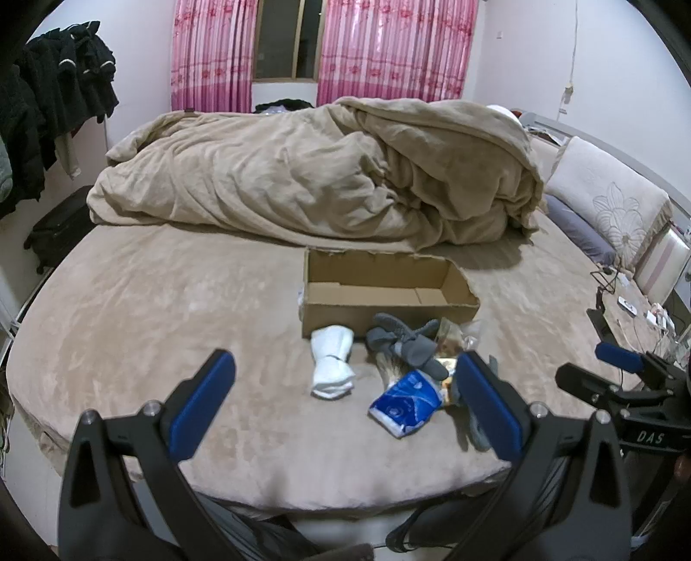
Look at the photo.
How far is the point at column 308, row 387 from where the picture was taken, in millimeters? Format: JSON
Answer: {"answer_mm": 301}
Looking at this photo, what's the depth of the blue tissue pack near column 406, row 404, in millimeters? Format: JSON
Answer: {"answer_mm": 270}
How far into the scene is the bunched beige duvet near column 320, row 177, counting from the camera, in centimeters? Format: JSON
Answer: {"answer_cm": 46.2}
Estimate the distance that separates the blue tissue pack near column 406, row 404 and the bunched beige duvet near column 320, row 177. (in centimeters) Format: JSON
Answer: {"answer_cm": 39.7}
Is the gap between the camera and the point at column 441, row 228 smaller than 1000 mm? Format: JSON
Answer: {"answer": true}
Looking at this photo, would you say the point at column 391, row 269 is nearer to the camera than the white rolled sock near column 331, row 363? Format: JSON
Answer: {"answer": false}
